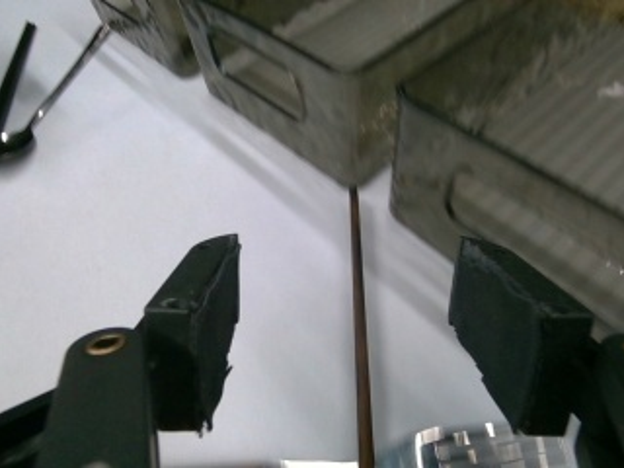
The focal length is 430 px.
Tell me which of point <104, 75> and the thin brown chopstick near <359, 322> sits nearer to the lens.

The thin brown chopstick near <359, 322>.

